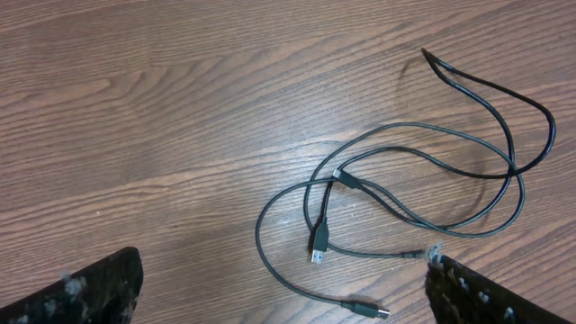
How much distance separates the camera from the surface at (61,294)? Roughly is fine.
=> About 6 cm.
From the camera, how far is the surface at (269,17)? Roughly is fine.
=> About 36 cm.
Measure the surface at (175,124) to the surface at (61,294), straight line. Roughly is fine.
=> About 28 cm.
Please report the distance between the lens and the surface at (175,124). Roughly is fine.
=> About 33 cm.
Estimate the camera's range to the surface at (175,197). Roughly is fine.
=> About 31 cm.
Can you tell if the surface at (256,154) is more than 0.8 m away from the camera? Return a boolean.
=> False
